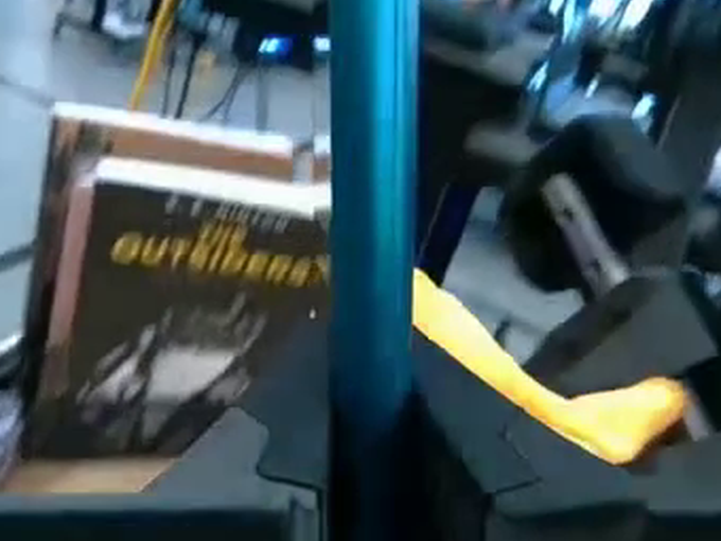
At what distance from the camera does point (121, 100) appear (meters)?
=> 3.230
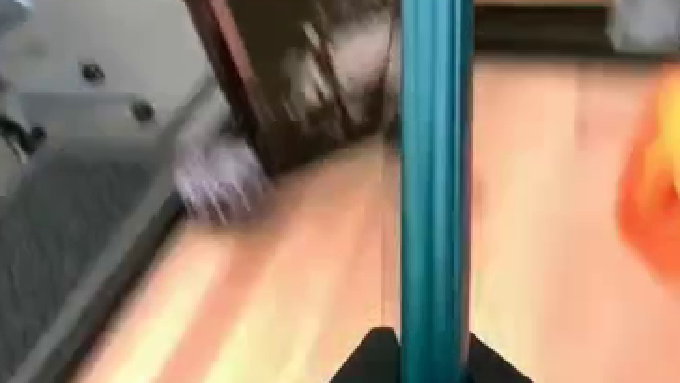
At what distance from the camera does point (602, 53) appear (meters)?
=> 0.480
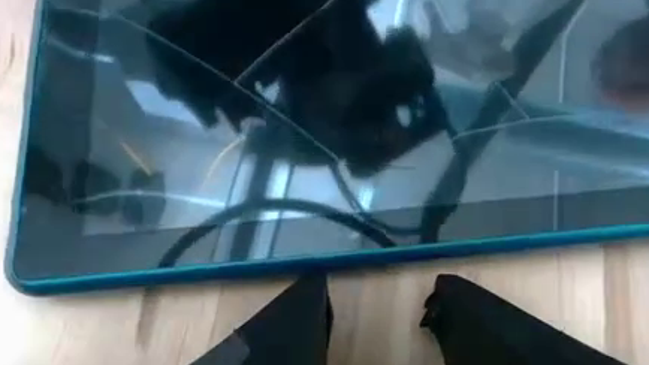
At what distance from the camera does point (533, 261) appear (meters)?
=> 0.102
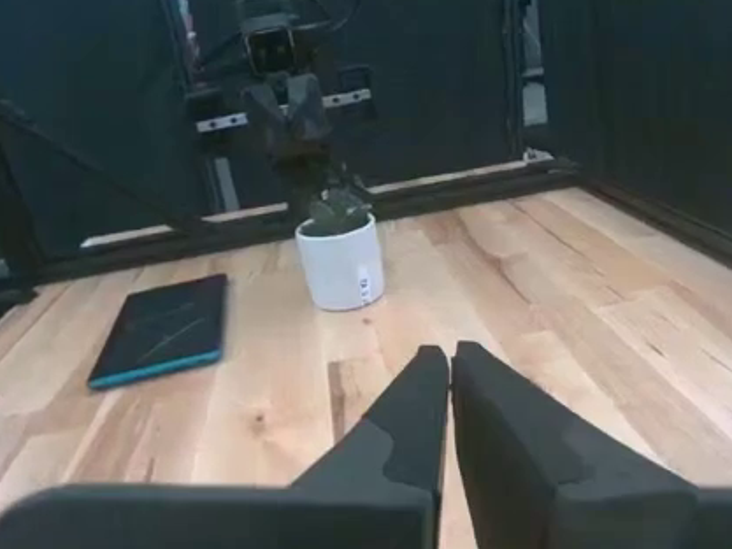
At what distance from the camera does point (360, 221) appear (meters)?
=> 0.532
